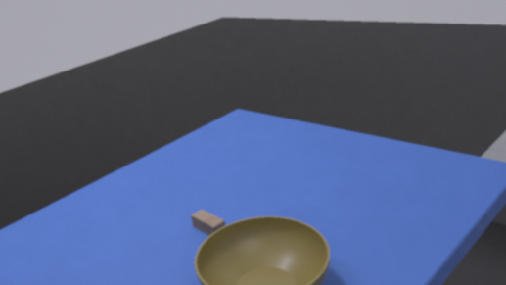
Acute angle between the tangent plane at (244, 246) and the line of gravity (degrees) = 46
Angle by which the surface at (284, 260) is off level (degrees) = 30
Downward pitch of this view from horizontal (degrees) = 24
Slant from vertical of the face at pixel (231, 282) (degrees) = 62
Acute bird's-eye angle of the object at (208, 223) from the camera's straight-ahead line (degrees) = 41
